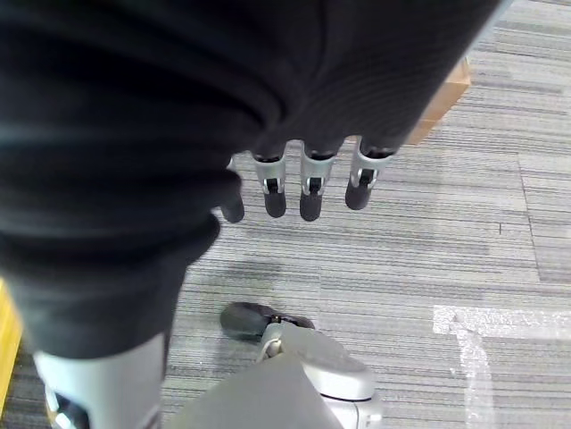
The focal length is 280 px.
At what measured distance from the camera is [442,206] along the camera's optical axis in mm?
591

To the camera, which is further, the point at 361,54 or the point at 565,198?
the point at 565,198

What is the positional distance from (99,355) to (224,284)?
0.510 meters

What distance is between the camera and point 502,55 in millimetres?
677

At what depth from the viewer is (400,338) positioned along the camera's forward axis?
0.536m

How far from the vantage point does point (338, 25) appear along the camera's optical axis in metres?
0.053

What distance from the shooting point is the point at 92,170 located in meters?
0.050

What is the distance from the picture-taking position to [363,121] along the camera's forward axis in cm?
9.0

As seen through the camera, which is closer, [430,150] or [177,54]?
[177,54]

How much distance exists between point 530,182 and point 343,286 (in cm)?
46.1

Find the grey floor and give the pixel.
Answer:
(428, 242)

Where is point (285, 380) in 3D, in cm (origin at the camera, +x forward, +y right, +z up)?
(20.9, 1.0, -11.3)

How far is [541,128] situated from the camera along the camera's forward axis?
0.626 meters

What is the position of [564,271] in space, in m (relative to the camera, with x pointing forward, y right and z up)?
(0.553, 0.581, -0.087)

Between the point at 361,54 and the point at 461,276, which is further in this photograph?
the point at 461,276

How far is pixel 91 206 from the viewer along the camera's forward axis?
0.171 feet

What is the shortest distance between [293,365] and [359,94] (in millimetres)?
215

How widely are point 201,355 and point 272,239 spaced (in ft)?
0.857
